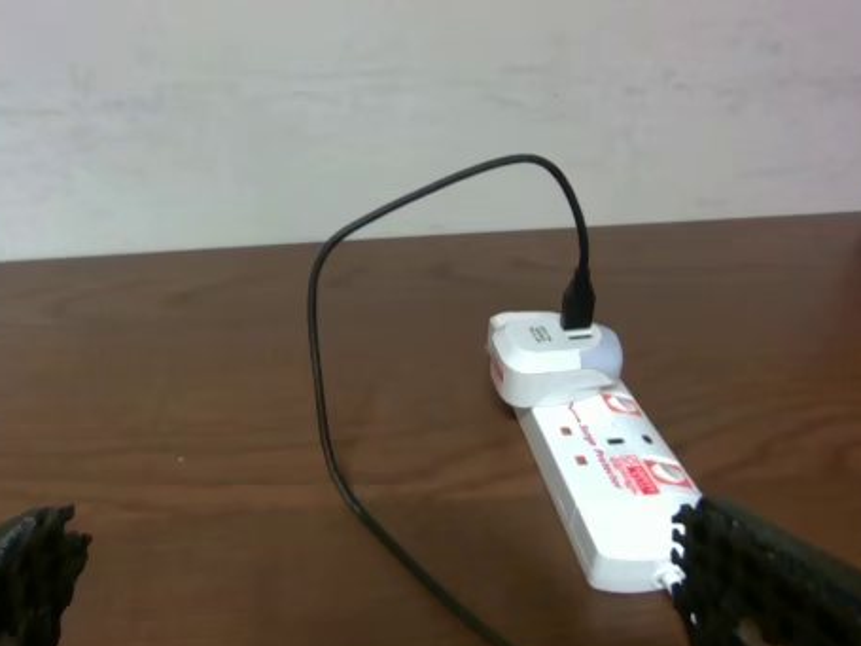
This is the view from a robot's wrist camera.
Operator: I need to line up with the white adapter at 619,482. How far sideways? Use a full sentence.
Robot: The lateral shift required before the jaws line up with the white adapter at 619,482 is 117mm right.
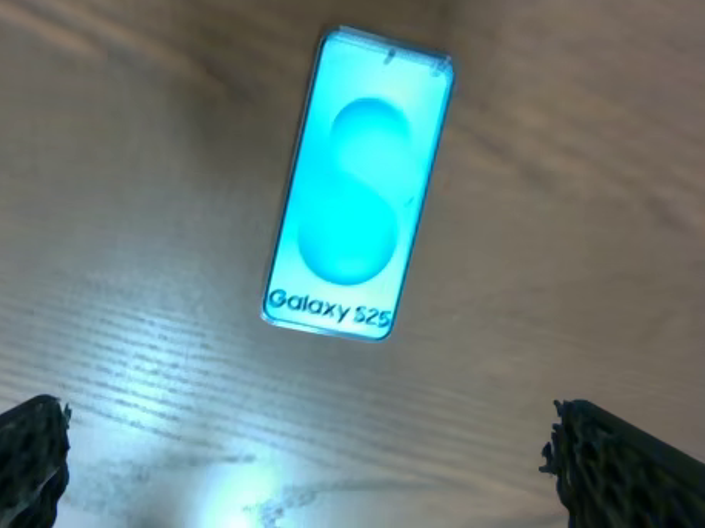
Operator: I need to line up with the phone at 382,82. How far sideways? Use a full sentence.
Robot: The lateral shift required before the jaws line up with the phone at 382,82 is 36mm right.
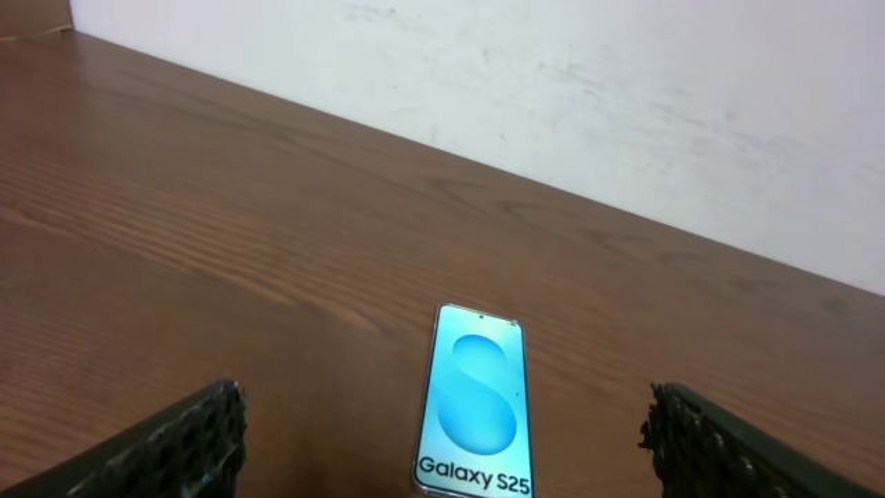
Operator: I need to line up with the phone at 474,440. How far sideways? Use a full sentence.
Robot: The lateral shift required before the jaws line up with the phone at 474,440 is 18mm right.
